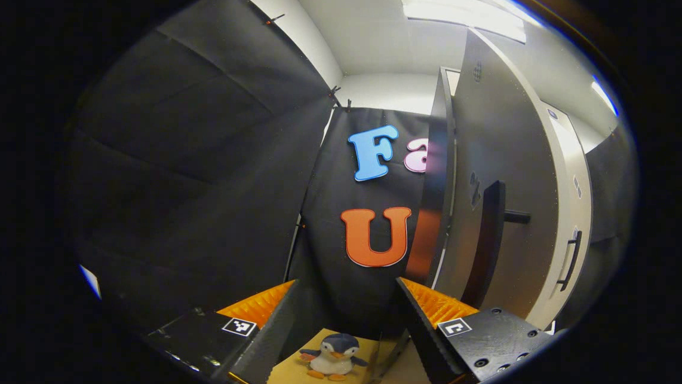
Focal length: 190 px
Prompt: I need to know: is the spot at (239, 308) over 3.4 cm from the camera?
Response: Yes.

Prompt: I need to know: is the spot at (380, 70) over 300 cm from the camera?
Response: No.

Prompt: I need to know: is the spot at (357, 183) over 210 cm from the camera?
Response: No.

Prompt: I need to know: is the spot at (220, 258) over 30 cm from the camera?
Response: Yes.

Prompt: I need to know: is the spot at (307, 125) over 50 cm from the camera?
Response: Yes.

Prompt: I need to know: is the spot at (398, 93) over 80 cm from the camera?
Response: Yes.

Prompt: Report the depth value at the spot at (389, 206).
Response: Estimated at 85.0 cm.

